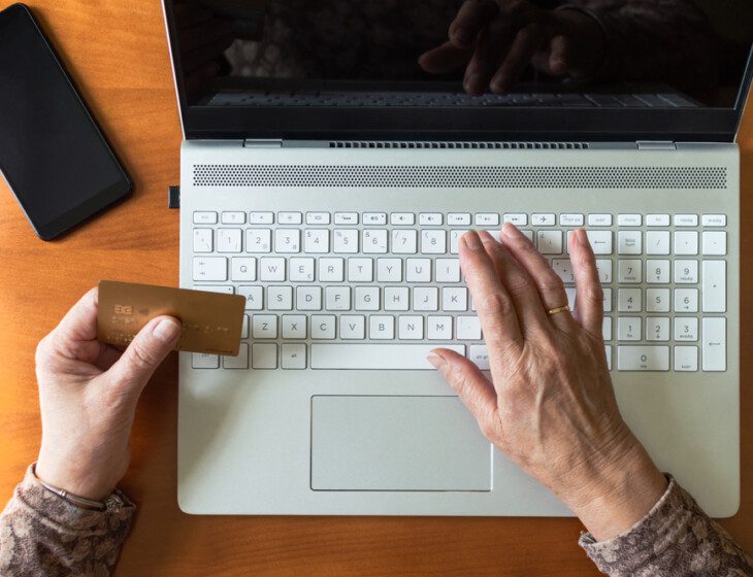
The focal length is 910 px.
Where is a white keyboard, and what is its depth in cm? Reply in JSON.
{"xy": [431, 301], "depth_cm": 57.4}
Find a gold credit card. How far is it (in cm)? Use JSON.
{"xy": [178, 303], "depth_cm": 54.9}
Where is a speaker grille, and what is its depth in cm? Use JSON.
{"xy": [457, 176], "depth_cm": 58.2}
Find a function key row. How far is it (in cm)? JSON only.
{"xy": [454, 218], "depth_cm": 58.0}
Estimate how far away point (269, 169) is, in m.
0.58
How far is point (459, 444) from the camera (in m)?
0.57
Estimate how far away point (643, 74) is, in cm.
54.8
